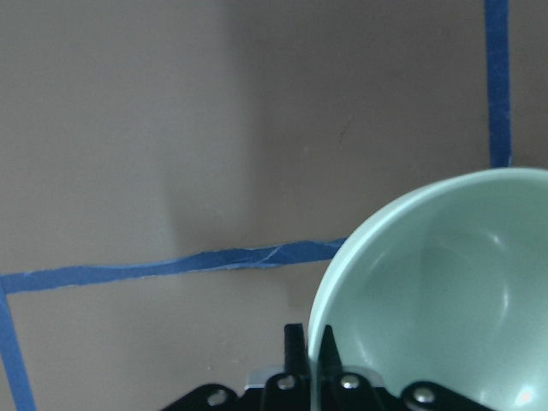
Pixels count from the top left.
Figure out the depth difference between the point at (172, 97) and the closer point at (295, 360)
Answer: 4.2 cm
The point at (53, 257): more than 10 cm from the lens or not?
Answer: Yep
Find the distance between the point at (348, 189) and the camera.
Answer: 17.9 cm
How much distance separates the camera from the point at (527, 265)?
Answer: 16.9 cm
